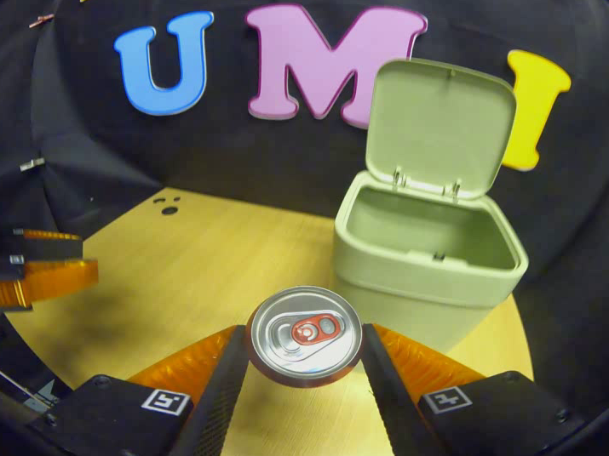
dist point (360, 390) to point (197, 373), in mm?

about 350 millimeters

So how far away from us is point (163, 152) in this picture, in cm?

about 72.1 centimeters

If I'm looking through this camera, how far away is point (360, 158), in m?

about 0.575 meters

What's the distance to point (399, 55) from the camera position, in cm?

about 37.9 centimeters

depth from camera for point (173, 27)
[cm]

about 38.9 centimeters

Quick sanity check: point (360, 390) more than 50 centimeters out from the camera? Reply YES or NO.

NO

